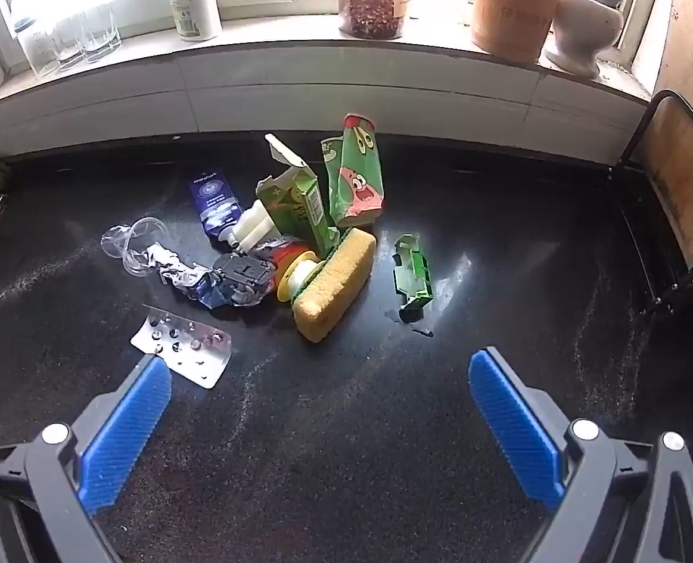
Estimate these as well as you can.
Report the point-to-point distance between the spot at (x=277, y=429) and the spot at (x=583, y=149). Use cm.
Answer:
53.0 centimetres
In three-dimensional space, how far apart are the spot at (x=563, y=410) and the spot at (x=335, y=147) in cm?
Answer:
39.8 centimetres
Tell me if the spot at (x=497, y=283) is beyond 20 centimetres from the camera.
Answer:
Yes
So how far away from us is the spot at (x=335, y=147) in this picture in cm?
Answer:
42.4 centimetres
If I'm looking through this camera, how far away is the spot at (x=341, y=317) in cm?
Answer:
36.8 centimetres
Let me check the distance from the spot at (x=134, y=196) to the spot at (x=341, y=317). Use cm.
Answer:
34.2 centimetres
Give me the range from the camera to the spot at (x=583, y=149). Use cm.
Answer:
42.7 centimetres
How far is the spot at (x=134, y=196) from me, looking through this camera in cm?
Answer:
44.6 centimetres
